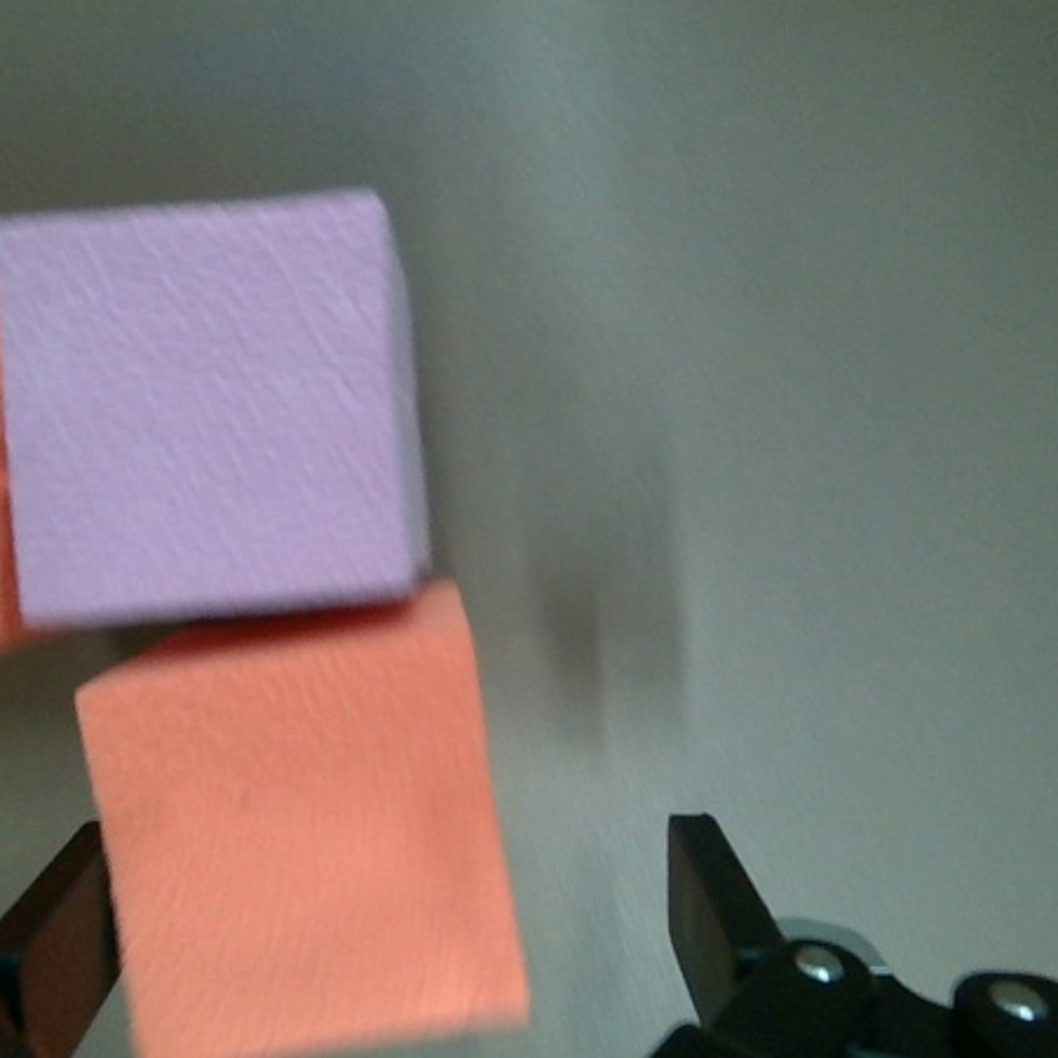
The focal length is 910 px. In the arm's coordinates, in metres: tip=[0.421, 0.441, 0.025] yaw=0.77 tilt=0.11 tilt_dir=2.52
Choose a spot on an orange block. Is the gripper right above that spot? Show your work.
Orange block: at (313, 899)
Going straight down, the gripper lands at: (403, 829)
Offset right in the image ≈ -0.009 m
Offset up in the image ≈ 0.005 m (as if seen from straight overhead; perspective puts the point's pixel below the landing spot)
Image right, in the arm's axes = (cos(yaw), sin(yaw)) = (cos(0.77), sin(0.77)) = (0.718, 0.696)
Image up, in the arm's axes = (-sin(yaw), cos(yaw)) = (-0.696, 0.718)
Move = offset right × image right + offset up × image up = -0.009 × (0.718, 0.696) + 0.005 × (-0.696, 0.718) = (-0.010, -0.003) m
New position = tip + move = (0.421, 0.441) + (-0.010, -0.003) = (0.411, 0.438) m
Length of the move = √((-0.010)² + (-0.003)²) = 0.010 m
Lined up (within 0.02 m)? 0.010 < 0.02, so yes
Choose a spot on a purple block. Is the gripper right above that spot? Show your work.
Purple block: at (209, 367)
Going straight down, the gripper lands at: (403, 829)
Offset right in the image ≈ -0.025 m
Offset up in the image ≈ 0.080 m
Image right, in the arm's axes = (cos(yaw), sin(yaw)) = (cos(0.77), sin(0.77)) = (0.718, 0.696)
Image up, in the arm's axes = (-sin(yaw), cos(yaw)) = (-0.696, 0.718)
Move = offset right × image right + offset up × image up = -0.025 × (0.718, 0.696) + 0.080 × (-0.696, 0.718) = (-0.074, 0.040) m
New position = tip + move = (0.421, 0.441) + (-0.074, 0.040) = (0.347, 0.481) m
Length of the move = √((-0.074)² + 0.040²) = 0.084 m
Lined up (within 0.02 m)? 0.084 ≥ 0.02, so no
